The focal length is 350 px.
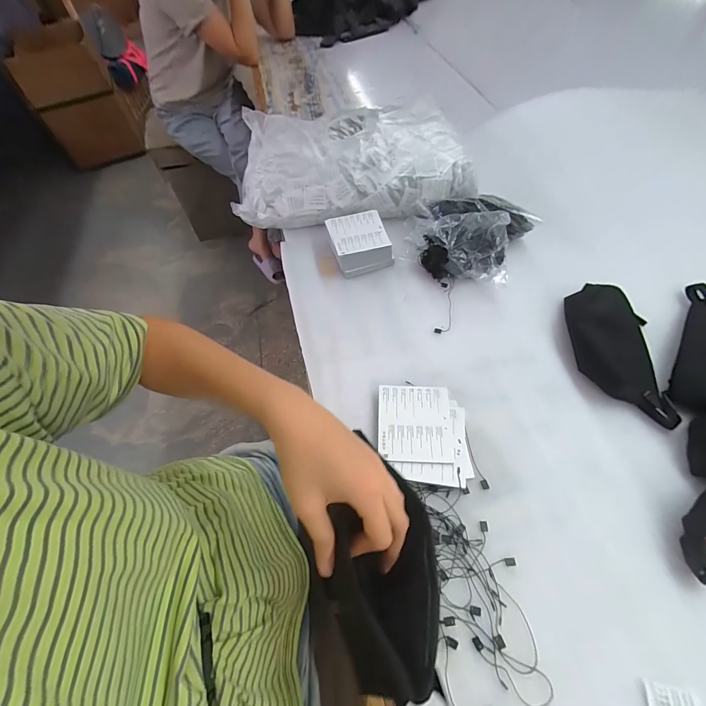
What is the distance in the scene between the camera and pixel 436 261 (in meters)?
0.558

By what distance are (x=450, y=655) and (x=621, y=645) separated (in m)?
0.156

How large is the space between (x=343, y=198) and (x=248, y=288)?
116.6cm

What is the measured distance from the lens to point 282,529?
0.410 meters

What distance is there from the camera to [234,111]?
1.286m

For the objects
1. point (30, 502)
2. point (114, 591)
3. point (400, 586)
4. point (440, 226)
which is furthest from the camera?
point (440, 226)

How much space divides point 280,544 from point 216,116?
1.544 meters

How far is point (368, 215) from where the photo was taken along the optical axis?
621 mm

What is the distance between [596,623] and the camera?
330mm

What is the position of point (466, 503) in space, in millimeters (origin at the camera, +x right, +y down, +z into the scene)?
(128, 169, 391)

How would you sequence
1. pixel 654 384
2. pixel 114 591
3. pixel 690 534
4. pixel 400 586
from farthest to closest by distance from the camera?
pixel 654 384, pixel 690 534, pixel 400 586, pixel 114 591

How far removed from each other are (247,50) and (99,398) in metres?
1.486

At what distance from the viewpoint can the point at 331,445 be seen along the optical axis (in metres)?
0.254

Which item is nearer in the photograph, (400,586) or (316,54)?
(400,586)

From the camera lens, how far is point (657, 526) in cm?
36.7

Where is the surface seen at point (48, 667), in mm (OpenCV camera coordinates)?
(-152, 157, 174)

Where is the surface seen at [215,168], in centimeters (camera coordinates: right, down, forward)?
(-58.6, -78.6, 148.5)

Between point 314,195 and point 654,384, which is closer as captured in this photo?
point 654,384

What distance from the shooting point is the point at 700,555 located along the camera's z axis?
34.2 cm

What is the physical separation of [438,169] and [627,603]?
0.638 metres

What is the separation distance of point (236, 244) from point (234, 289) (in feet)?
0.716

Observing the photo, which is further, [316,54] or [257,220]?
[316,54]

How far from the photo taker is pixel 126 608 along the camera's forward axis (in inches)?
8.58
